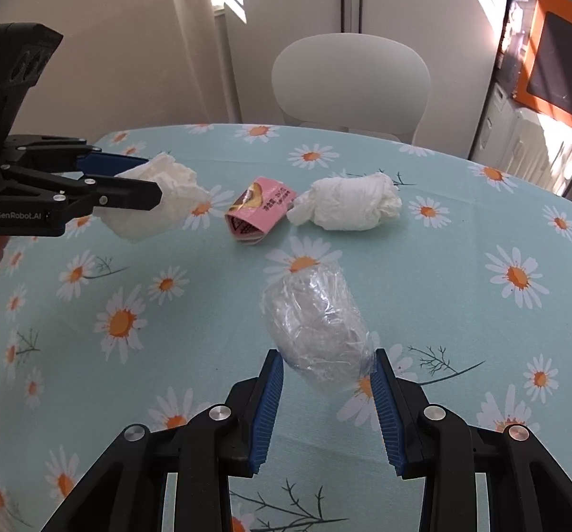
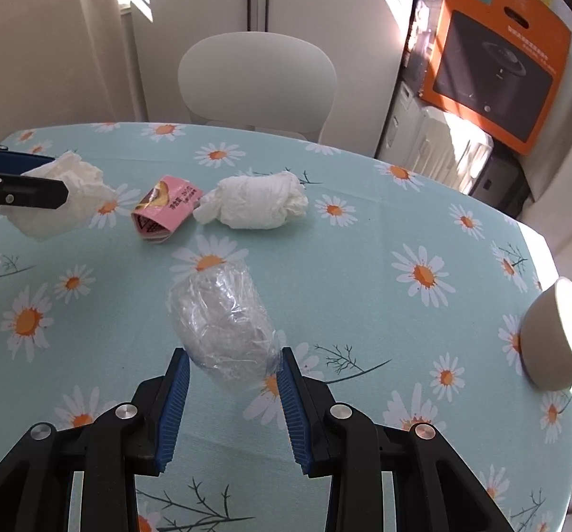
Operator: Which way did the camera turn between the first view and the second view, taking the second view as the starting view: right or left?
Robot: Left.
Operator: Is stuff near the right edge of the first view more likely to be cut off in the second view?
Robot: No.
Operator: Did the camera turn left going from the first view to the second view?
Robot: No.
